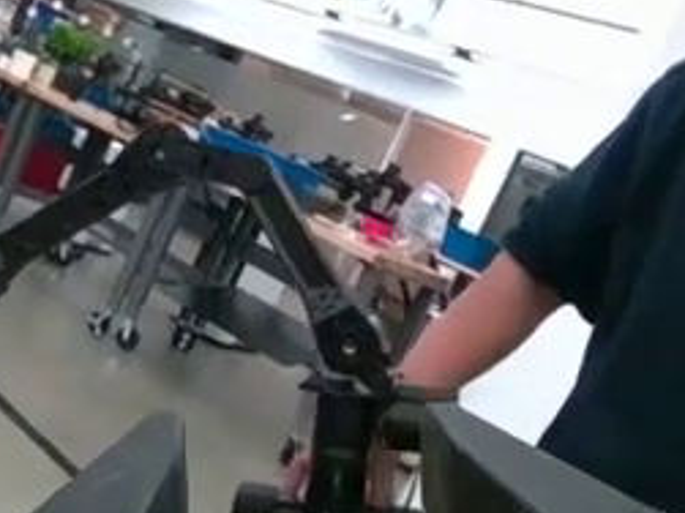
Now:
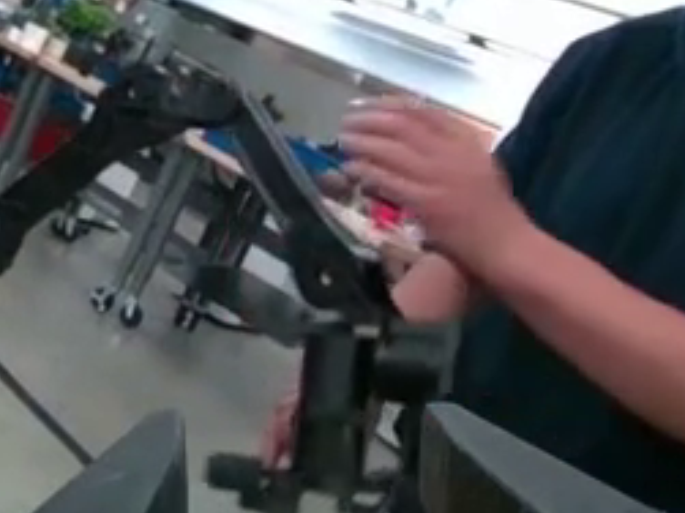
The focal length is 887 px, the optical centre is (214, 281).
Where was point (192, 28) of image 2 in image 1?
[179, 50]
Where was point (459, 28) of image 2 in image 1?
[445, 42]
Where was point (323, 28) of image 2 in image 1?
[310, 47]
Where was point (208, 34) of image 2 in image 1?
[196, 55]
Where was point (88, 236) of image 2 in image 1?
[82, 259]
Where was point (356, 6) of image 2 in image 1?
[342, 24]
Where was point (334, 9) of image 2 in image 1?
[320, 27]
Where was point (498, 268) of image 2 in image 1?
moved
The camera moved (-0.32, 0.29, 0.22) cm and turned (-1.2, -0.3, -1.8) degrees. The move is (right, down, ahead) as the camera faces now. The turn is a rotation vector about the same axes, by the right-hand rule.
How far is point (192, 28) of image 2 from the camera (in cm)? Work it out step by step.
Same point in image 1: (179, 50)
Lens distortion: small
With the camera's turn undone = (179, 50) rotated by (1.2, 0.3, 1.8) degrees = (191, 29)
Disparity in x = 191 − 192 = -1 px, too small to triangulate
Depth by eye ≈ 555.5 cm
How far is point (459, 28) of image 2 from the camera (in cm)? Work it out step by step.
Same point in image 1: (445, 42)
Lens distortion: small
With the camera's turn undone = (445, 42) rotated by (1.2, 0.3, 1.8) degrees = (459, 29)
Disparity in y = 29 − 28 = 1 px, too small to triangulate
Depth by eye ≈ 527.9 cm
